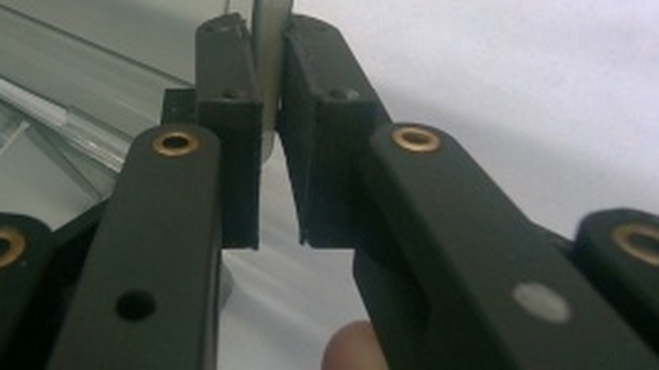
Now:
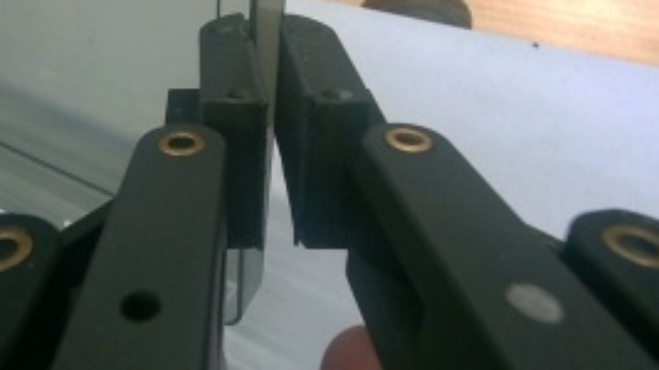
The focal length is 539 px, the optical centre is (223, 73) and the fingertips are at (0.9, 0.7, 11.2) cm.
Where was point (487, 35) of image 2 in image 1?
out of view
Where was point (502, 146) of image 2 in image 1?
[561, 35]
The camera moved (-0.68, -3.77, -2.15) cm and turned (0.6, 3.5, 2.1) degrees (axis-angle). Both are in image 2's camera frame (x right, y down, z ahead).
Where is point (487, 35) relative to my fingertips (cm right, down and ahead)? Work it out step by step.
Same point in image 1: out of view, so can't triangulate
Depth by eye ≈ 20.8 cm
Right of the camera = (x − centre x) × depth ÷ focal length = (487 − 223) × 20.8 ÷ 539 = 10.2 cm
Down from the camera = (y − centre y) × depth ÷ focal length = (35 − 73) × 20.8 ÷ 539 = -1.5 cm
From the fingertips = (right, down, depth) − fingertips = (10.2, -1.5, 20.8) − (0.9, 0.7, 11.2) = (9.3, -2.2, 9.6) cm
Between the fingers? no
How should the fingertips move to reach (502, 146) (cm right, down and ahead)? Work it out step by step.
Same point in image 1: (561, 35)
Lens distortion: small
Without the rotation = (561, 35) rotated by (-0.6, -3.5, -2.1) degrees = (515, 31)
Shift in y = 31 − 146 = -115 px
Pixels from centre = 31 − 73 = -42 px
Depth = (focal length × move down − pixels from centre × move ahead) ÷ shift = (539 × (-3.77) − (-42) × (-2.15)) ÷ (-115) = (-2032.03 − 90.3) ÷ (-115) = -2122.33 ÷ (-115) = 18.5 cm
Right of the camera = (x − centre x) × depth ÷ focal length = (502 − 223) × 18.5 ÷ 539 = 9.6 cm
Down from the camera = (y − centre y) × depth ÷ focal length = (146 − 73) × 18.5 ÷ 539 = 2.5 cm
From the fingertips = (right, down, depth) − fingertips = (9.6, 2.5, 18.5) − (0.9, 0.7, 11.2) = (8.7, 1.8, 7.3) cm
Between the fingers? no
